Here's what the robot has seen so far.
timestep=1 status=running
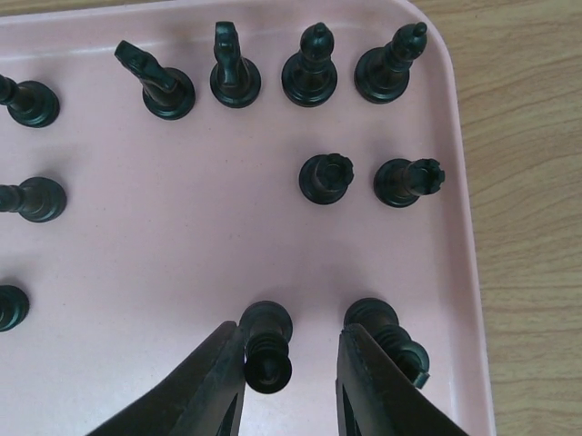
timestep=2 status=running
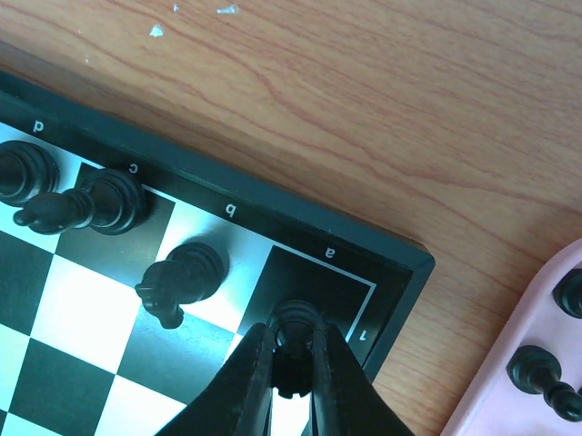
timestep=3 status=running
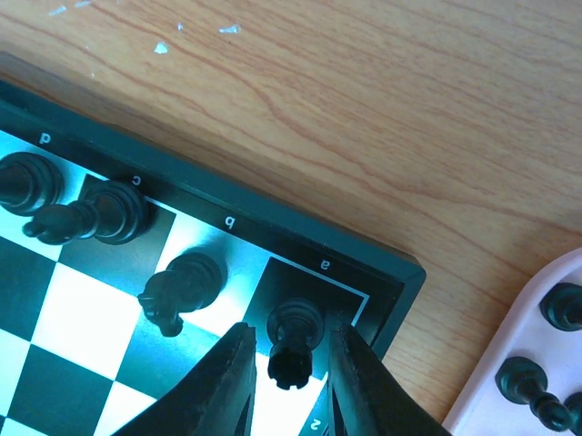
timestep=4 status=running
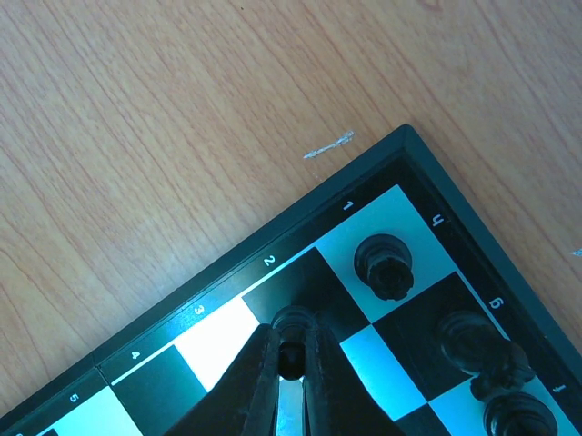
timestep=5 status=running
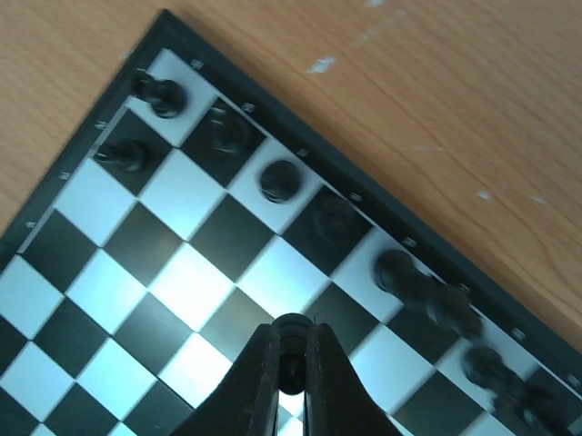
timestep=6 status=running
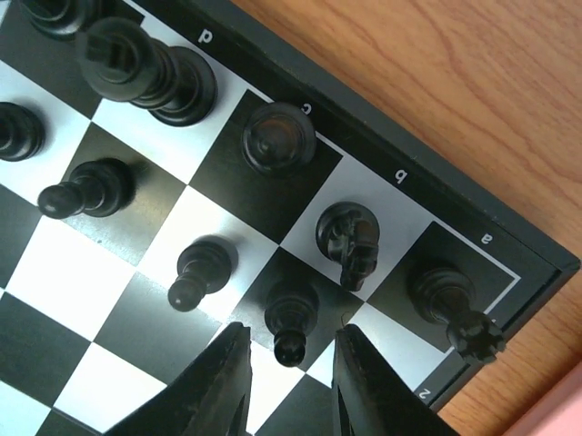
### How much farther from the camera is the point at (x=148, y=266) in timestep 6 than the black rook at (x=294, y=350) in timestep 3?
2.2 centimetres.

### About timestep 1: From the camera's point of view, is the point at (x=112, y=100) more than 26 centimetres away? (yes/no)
No.

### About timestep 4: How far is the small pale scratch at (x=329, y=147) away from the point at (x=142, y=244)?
Around 8.4 centimetres.

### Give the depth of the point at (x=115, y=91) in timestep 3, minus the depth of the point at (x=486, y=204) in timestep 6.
2.3 centimetres.

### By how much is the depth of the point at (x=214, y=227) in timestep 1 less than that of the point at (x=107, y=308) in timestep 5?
4.7 centimetres.

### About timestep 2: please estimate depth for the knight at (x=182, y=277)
Around 8.9 centimetres.

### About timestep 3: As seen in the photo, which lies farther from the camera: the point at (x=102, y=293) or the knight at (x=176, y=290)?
The point at (x=102, y=293).

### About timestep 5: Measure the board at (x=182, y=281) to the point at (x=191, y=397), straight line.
Around 5.8 centimetres.

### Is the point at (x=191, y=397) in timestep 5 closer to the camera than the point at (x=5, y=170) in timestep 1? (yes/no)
No.

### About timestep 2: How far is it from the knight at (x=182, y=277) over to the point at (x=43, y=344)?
Around 6.8 centimetres.

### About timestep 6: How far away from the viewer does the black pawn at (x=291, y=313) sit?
Around 10.0 centimetres.

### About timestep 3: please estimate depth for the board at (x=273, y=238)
Around 10.8 centimetres.

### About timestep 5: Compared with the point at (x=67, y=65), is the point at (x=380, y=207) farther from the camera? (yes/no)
No.

